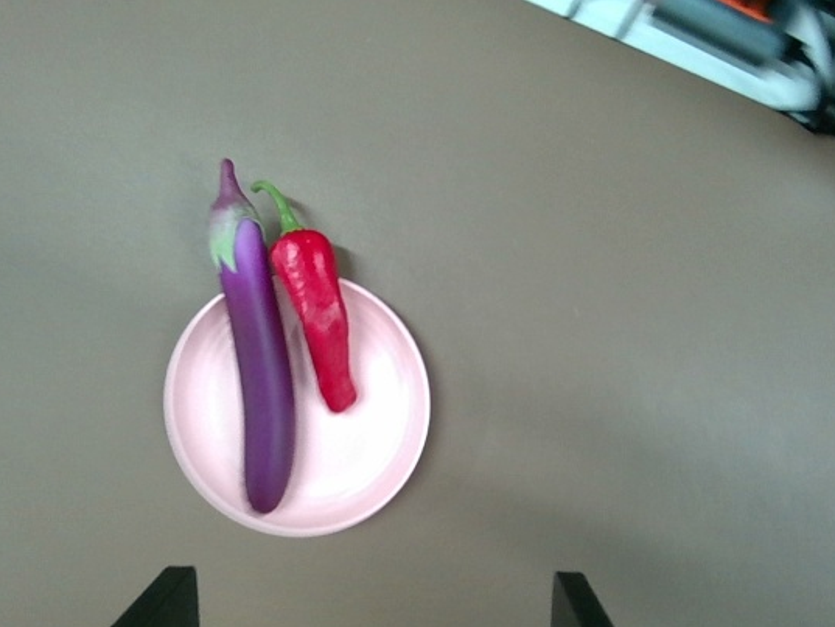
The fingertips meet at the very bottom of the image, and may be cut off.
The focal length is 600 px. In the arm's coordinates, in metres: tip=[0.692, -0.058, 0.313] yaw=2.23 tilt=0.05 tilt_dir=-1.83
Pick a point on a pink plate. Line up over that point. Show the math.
Pink plate: pixel (377, 450)
Where the gripper would land: (414, 444)
Offset right in the picture: about -0.028 m
Offset up in the picture: about -0.006 m
Picture right, in the arm's axes = (cos(yaw), sin(yaw)) = (cos(2.23), sin(2.23)) = (-0.612, 0.790)
Picture up, in the arm's axes = (-sin(yaw), cos(yaw)) = (-0.790, -0.612)
Move = offset right * picture right + offset up * picture up = -0.028 * (-0.612, 0.790) + (-0.006) * (-0.790, -0.612) = (0.022, -0.018) m
New position = tip + move = (0.692, -0.058) + (0.022, -0.018) = (0.714, -0.076) m
Distance to move = sqrt(0.022^2 + (-0.018)^2) = 0.028 m
Lined up to begin with (within 0.02 m)? 0.028 >= 0.02, so no
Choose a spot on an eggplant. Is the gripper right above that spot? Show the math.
Eggplant: pixel (262, 374)
Where the gripper would land: (414, 444)
Offset right in the picture: about -0.103 m
Offset up in the picture: about 0.056 m
Picture right, in the arm's axes = (cos(yaw), sin(yaw)) = (cos(2.23), sin(2.23)) = (-0.612, 0.790)
Picture up, in the arm's axes = (-sin(yaw), cos(yaw)) = (-0.790, -0.612)
Move = offset right * picture right + offset up * picture up = -0.103 * (-0.612, 0.790) + 0.056 * (-0.790, -0.612) = (0.019, -0.116) m
New position = tip + move = (0.692, -0.058) + (0.019, -0.116) = (0.711, -0.174) m
Distance to move = sqrt(0.019^2 + (-0.116)^2) = 0.118 m
Lined up (within 0.02 m)? 0.118 >= 0.02, so no
